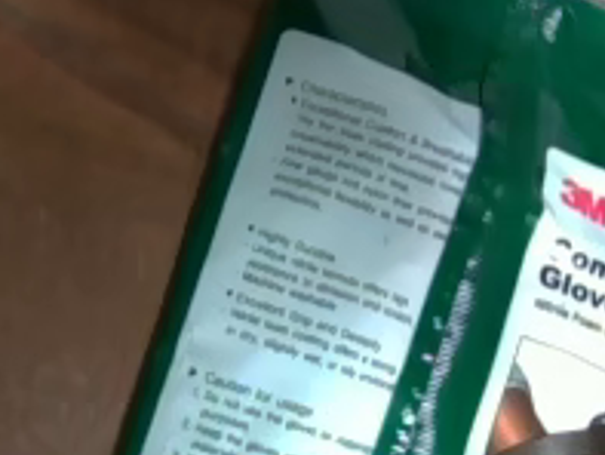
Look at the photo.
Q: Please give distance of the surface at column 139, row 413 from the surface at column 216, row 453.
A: 1.9 cm
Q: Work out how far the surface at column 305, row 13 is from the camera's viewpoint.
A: 23.7 cm
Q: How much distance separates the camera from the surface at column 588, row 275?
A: 24.4 cm
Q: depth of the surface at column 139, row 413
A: 21.1 cm
